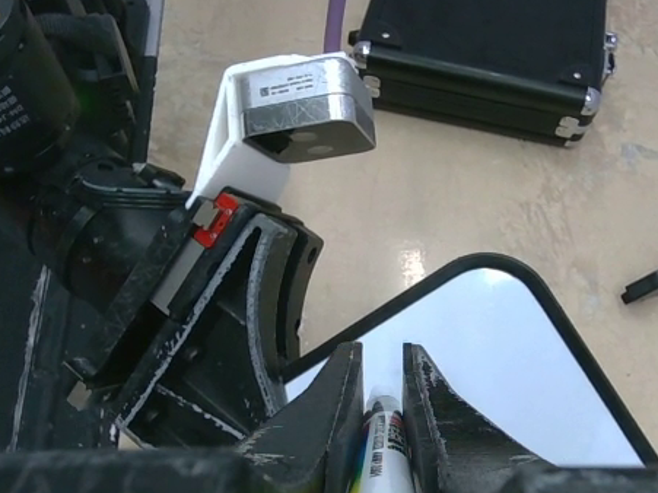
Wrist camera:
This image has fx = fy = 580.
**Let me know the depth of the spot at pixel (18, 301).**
The camera is separated from the spot at pixel (18, 301) by 43.0 cm.

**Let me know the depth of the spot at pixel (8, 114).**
The camera is separated from the spot at pixel (8, 114) by 20.8 cm.

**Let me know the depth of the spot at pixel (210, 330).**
The camera is separated from the spot at pixel (210, 330) by 22.5 cm.

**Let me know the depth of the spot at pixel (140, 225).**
The camera is separated from the spot at pixel (140, 225) by 23.1 cm.

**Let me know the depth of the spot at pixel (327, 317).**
The camera is separated from the spot at pixel (327, 317) by 42.2 cm.

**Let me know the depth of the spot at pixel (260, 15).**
The camera is separated from the spot at pixel (260, 15) by 57.5 cm.

